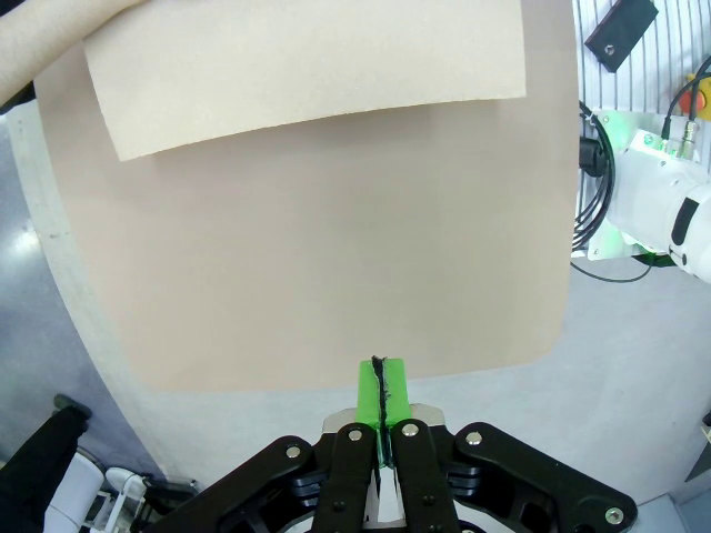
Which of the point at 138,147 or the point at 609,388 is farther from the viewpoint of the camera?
the point at 609,388

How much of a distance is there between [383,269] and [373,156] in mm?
123

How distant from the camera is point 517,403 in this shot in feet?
5.445

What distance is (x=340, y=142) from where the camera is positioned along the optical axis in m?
0.372

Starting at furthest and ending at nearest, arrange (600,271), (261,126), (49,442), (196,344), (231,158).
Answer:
(49,442) > (600,271) > (196,344) > (231,158) > (261,126)

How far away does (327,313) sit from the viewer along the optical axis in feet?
1.511

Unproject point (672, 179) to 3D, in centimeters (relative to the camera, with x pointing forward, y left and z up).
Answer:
(38.5, -40.8, 11.6)

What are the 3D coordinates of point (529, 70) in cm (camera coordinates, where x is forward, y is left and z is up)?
(33.2, -17.3, 19.5)

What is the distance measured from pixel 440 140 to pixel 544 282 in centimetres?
21.1

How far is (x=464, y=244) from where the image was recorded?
418mm

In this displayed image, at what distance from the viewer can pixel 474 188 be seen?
1.277 feet

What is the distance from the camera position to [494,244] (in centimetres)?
41.7

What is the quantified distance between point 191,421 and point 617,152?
202.9cm

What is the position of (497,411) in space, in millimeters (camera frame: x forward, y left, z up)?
(1684, -665, -646)

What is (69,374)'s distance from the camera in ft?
5.737

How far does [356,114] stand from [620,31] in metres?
0.426

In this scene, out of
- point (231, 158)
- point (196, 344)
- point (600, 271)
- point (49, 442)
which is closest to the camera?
point (231, 158)

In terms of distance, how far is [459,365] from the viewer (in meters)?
0.494

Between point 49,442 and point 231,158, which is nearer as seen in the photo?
point 231,158

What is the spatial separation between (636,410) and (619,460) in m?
0.523

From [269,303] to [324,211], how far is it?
5.11 inches

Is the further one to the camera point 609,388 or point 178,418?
point 178,418

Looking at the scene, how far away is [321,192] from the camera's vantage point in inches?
15.56
